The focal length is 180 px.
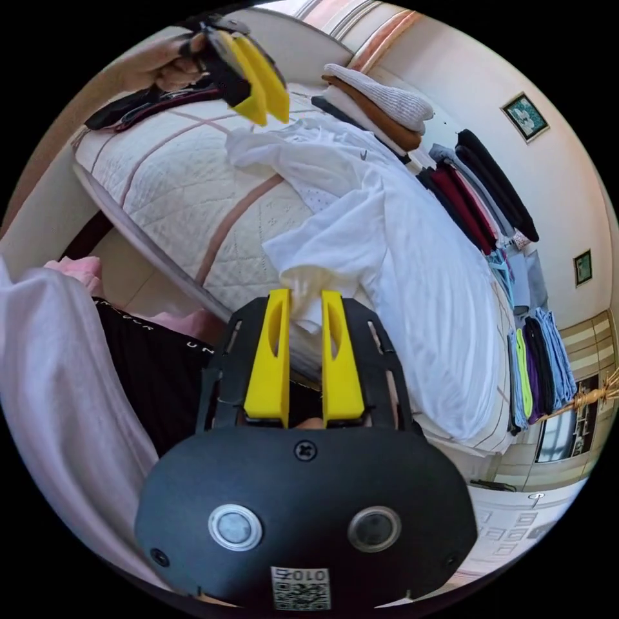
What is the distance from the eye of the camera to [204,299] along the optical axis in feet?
0.638

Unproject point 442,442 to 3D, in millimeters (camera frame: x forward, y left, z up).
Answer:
(296, -320, -303)

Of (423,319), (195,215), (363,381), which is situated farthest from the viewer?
(423,319)

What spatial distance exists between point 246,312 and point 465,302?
1.145 feet

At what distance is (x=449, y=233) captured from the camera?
33.1cm

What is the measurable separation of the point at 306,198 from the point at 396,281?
12.7cm

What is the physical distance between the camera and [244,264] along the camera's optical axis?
6.21 inches

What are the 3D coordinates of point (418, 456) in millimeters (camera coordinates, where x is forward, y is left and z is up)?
(41, -35, -45)

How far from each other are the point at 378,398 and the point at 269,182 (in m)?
0.199

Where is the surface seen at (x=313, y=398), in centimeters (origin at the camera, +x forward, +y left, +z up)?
(16.7, -0.4, -8.1)

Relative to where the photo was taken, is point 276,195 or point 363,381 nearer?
point 363,381

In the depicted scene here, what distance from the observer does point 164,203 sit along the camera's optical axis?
136 millimetres

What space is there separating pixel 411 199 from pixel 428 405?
1.215ft

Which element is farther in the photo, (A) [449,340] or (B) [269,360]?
(A) [449,340]

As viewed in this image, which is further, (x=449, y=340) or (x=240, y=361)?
(x=449, y=340)

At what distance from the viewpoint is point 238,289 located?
171 mm

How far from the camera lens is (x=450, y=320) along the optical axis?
8.28 inches

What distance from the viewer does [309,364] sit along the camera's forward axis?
0.627 ft

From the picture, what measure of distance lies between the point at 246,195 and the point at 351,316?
147 mm

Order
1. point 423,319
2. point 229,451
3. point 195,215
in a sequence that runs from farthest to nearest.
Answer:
point 423,319, point 195,215, point 229,451

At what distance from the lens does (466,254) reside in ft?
1.174

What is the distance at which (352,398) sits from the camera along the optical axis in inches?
2.52

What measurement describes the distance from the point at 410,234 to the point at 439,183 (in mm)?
383
